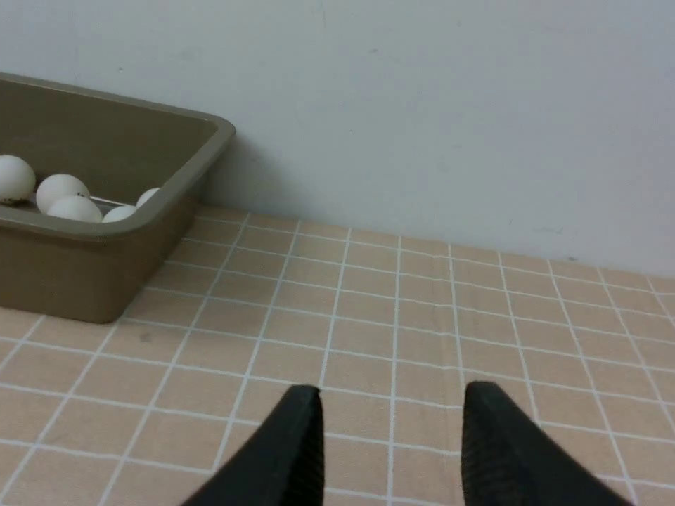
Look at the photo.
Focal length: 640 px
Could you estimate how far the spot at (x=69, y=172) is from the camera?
23.1 inches, roughly.
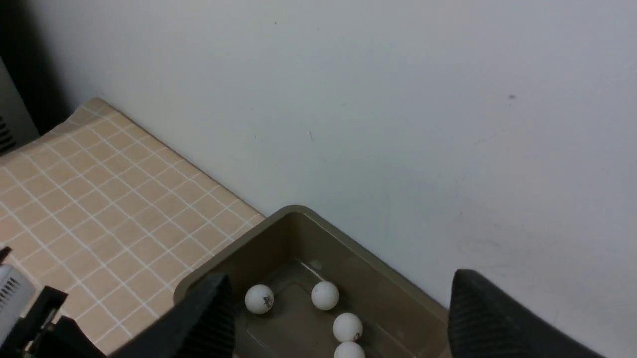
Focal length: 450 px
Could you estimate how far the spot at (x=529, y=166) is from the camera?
15.4 inches, roughly.
